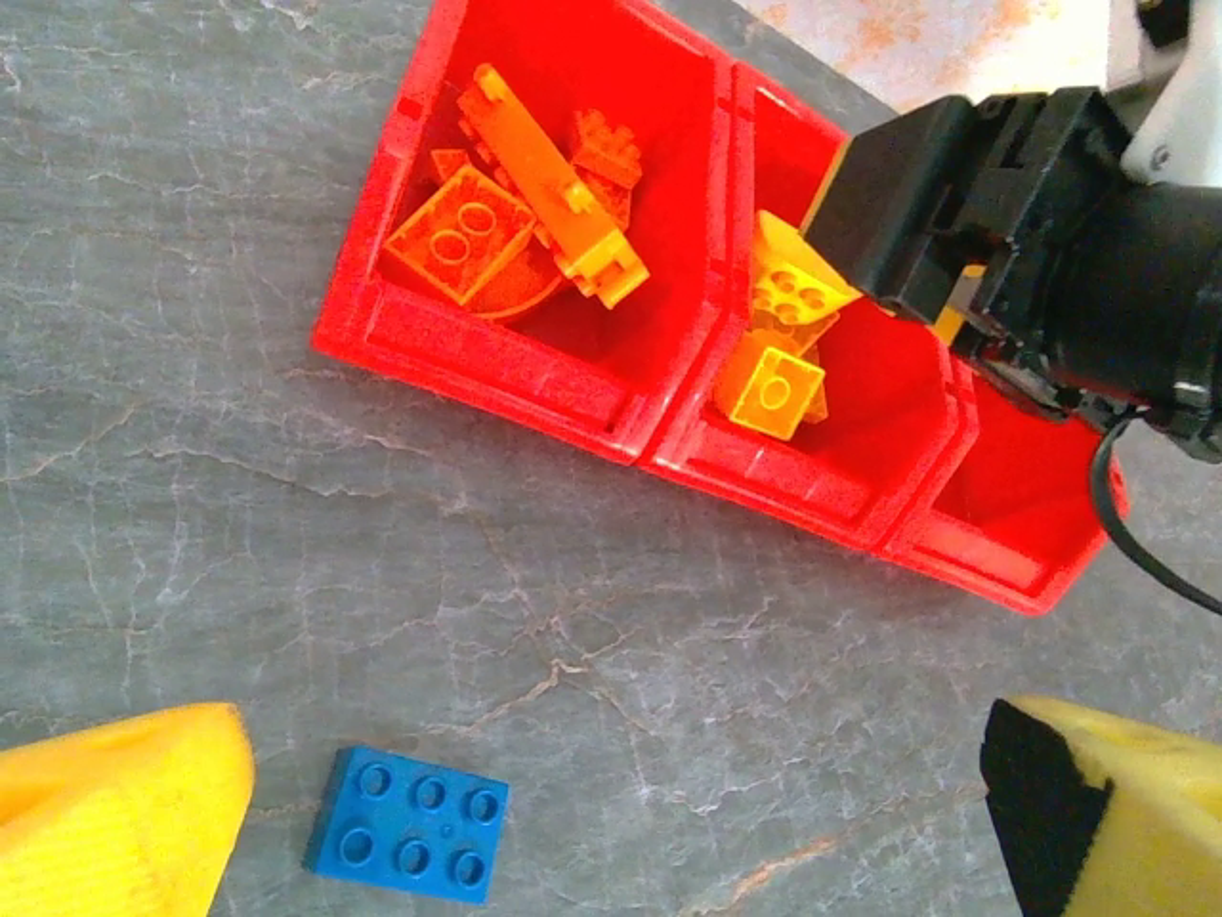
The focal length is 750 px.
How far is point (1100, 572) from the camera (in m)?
0.47
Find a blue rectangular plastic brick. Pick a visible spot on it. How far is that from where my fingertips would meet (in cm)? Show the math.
Where the fingertips would meet: at (611, 738), depth ≈ 9.4 cm
Blue rectangular plastic brick: at (413, 824), depth ≈ 20.3 cm
Ahead = object depth - fingertip depth = 20.3 - 9.4 = 10.9 cm
Right of the fingertips ≈ -5.2 cm
Down from the fingertips ≈ 6.4 cm
Total distance = √(ahead² + right² + down²) = √(10.9² + (-5.2)² + 6.4²) = 13.7 cm
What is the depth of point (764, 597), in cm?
32.3
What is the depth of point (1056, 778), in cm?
7.8
